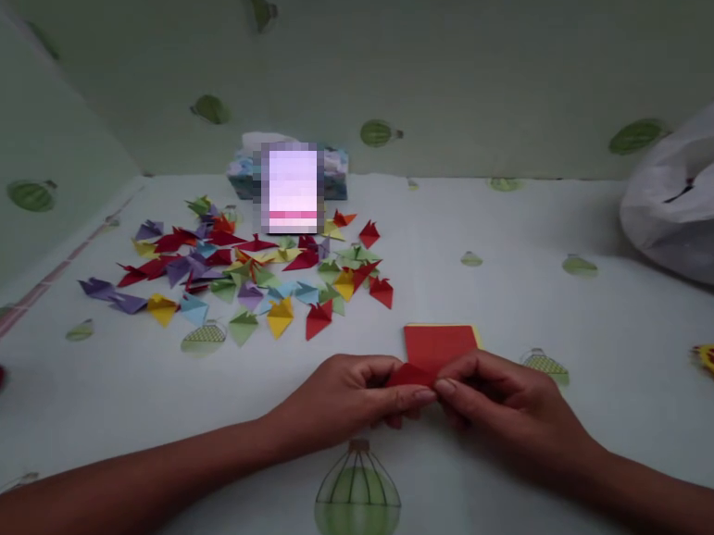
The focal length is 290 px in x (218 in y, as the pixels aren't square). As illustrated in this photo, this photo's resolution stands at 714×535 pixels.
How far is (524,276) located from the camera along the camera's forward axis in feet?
1.179

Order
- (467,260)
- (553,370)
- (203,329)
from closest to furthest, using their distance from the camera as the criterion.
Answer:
(553,370), (203,329), (467,260)

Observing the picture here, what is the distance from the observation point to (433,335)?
28.7 cm

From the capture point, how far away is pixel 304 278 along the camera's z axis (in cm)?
36.1

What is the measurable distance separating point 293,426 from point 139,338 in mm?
231

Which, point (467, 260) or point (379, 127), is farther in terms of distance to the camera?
point (379, 127)

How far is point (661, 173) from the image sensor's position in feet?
0.969

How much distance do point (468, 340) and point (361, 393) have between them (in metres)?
0.150

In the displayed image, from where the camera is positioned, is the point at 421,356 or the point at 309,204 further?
the point at 309,204

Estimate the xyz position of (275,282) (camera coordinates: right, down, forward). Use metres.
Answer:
(-0.099, 0.025, 0.353)

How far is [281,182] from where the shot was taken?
46.2cm

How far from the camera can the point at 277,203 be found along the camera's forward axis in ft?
1.489

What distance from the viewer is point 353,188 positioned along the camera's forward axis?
52.2cm

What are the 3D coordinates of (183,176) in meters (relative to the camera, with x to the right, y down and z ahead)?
(-0.310, -0.211, 0.542)

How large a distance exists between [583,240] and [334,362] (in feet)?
1.341

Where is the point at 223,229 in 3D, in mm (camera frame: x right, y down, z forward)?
(-187, -69, 414)

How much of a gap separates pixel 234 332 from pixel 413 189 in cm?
41.6

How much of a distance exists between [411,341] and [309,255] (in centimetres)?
19.8

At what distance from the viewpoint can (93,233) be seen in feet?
1.397

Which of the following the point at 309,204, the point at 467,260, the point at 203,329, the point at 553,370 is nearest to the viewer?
the point at 553,370

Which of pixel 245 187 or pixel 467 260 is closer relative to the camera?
pixel 467 260

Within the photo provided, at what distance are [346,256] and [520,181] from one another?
37.6cm

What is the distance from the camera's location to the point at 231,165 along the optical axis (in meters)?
0.454
